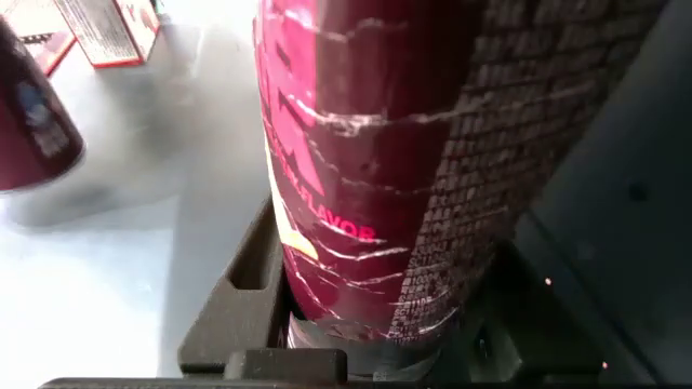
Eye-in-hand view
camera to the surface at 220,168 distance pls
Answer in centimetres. Measured from the camera, the surface at 220,168 is 24.4 cm away.
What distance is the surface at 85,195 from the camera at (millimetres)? The estimated depth of the surface at 85,195 from the camera is 229 mm.
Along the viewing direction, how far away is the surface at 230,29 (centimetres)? The surface at 230,29 has a depth from the camera of 39.5 cm.
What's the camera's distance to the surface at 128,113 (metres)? The distance from the camera to the surface at 128,113 is 0.289 m.
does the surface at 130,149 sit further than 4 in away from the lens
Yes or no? Yes.
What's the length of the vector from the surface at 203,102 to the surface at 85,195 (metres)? The surface at 203,102 and the surface at 85,195 are 0.116 m apart.
